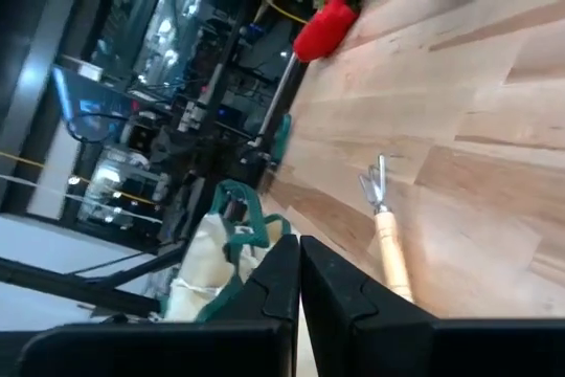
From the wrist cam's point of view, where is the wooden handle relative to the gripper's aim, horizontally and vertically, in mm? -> 85 mm right and 87 mm down
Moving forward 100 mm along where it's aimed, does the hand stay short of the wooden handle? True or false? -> true
